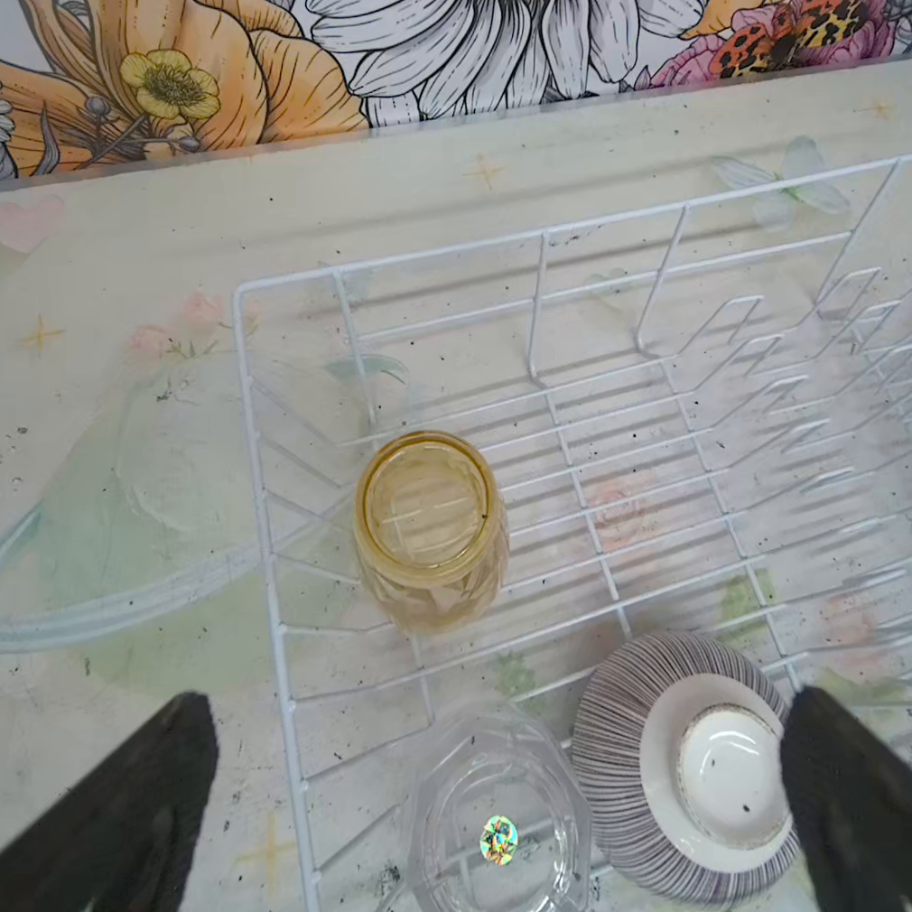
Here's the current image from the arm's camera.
Estimate how much forward motion is left before the fingertips draw level with the amber tumbler. (Unit: millimetres) -> 143 millimetres
what's the forward distance to the upturned ribbed bowl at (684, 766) from the fingertips along the tool axis
(Unit: millimetres) -> 96 millimetres
For the gripper to line up with the upturned ribbed bowl, what vertical move in the gripper's frame is needed in millimetres? -> 157 millimetres down
